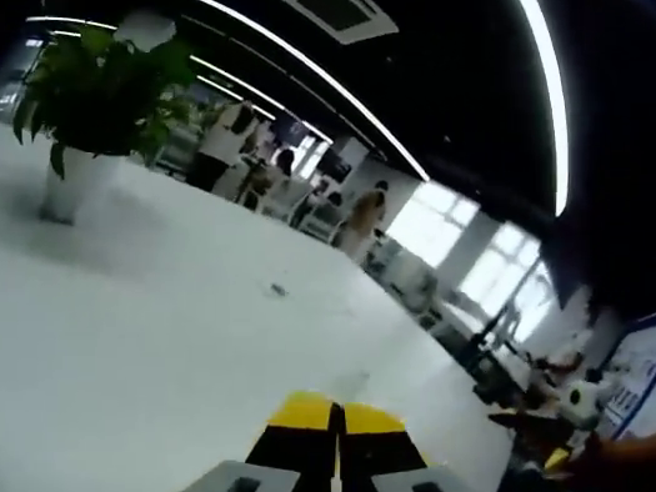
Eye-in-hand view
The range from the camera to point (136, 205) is 48.1 cm.
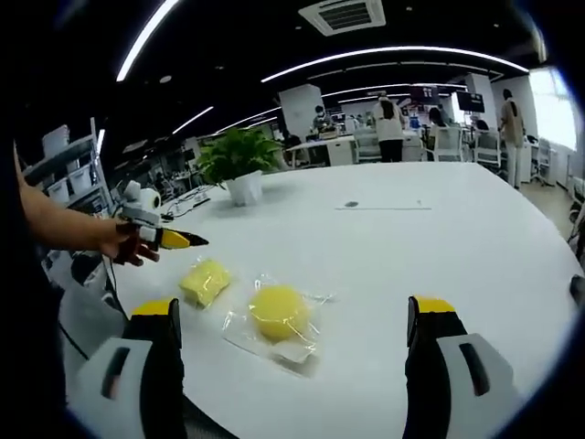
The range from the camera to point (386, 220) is 43.6 cm.
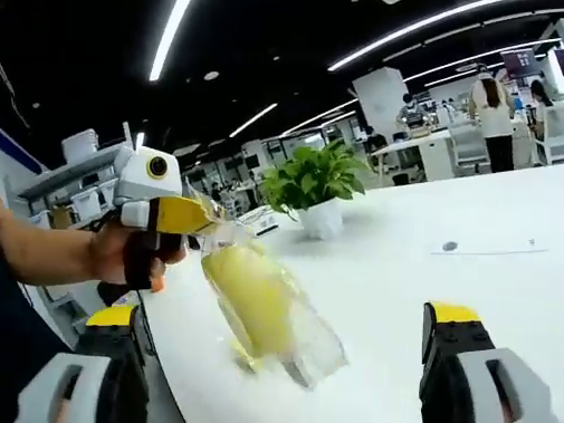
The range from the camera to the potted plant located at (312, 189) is 73.5 cm.
